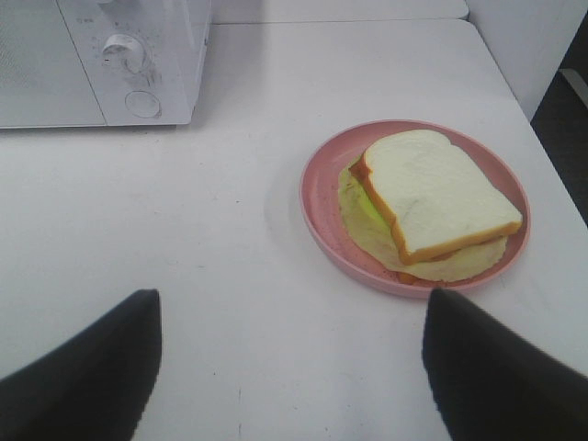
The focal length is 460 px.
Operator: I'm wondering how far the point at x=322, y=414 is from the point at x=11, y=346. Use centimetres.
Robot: 25.3 centimetres
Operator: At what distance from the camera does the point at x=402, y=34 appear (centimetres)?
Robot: 66.8 centimetres
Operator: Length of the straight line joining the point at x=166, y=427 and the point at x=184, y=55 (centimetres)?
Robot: 35.1 centimetres
